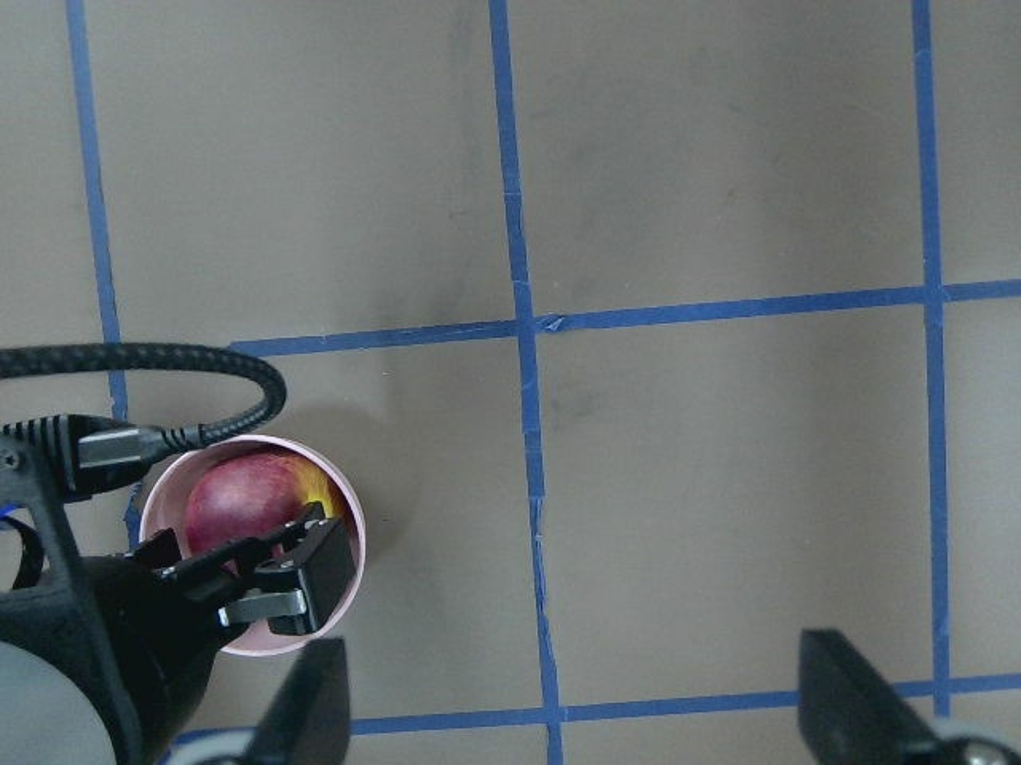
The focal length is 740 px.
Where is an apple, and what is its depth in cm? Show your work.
Pixel: (260, 490)
Edge pixels: (186, 513), (328, 475)
Span in pixels = sqrt((328 - 186)^2 + (513 - 475)^2) = 147 px
True span ≈ 7.2 cm
Distance = focal length * true span / span in pixels = 740 * 7.2 / 147 = 36.2 cm
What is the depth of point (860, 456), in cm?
43.1
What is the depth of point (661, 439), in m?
0.43
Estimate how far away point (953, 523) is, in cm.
43.4
